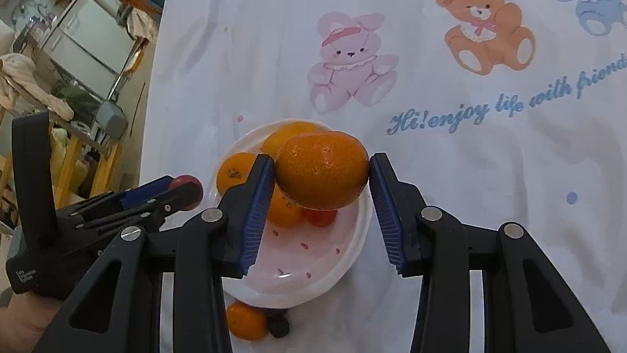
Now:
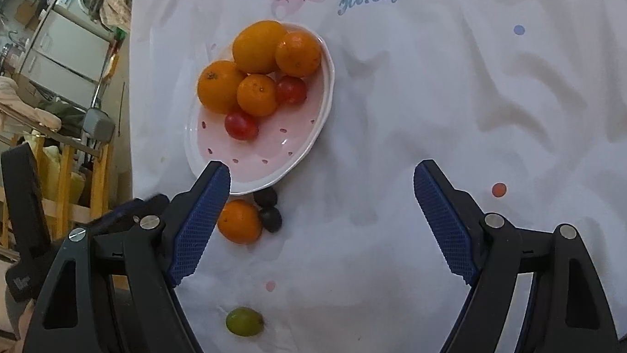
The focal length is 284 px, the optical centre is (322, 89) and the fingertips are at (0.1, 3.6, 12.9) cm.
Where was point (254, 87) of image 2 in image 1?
[281, 200]
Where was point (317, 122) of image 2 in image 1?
[344, 256]
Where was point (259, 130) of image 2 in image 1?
[278, 233]
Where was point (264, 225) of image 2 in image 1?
[270, 330]
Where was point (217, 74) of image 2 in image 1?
[241, 173]
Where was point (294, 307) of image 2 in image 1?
out of view
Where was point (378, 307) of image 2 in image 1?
out of view
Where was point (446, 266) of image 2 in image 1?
out of view
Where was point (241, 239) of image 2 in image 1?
[246, 336]
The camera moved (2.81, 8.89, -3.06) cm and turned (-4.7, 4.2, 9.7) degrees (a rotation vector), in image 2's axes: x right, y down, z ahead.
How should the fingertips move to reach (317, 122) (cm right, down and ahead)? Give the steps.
Match in image 1: (344, 256)
Lens distortion: too large to triangulate
Depth by eye ~ 24.6 cm
Right of the camera = (x - centre x) * depth / focal length = (317 - 322) * 24.6 / 284 = -0.4 cm
Down from the camera = (y - centre y) * depth / focal length = (122 - 89) * 24.6 / 284 = 2.9 cm
From the fingertips = (right, down, depth) - fingertips = (-0.4, 2.9, 24.6) - (0.1, 3.6, 12.9) = (-0.5, -0.7, 11.7) cm
Between the fingers? no
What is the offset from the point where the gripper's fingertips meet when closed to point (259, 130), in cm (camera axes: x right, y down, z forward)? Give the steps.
Match in image 1: (278, 233)
Lens distortion: too large to triangulate
Depth by eye ~ 29.7 cm
Right of the camera ~ -6.7 cm
Down from the camera ~ 4.4 cm
From the fingertips = (right, down, depth) - fingertips = (-6.7, 4.4, 29.7) - (0.1, 3.6, 12.9) = (-6.8, 0.8, 16.8) cm
Between the fingers? no
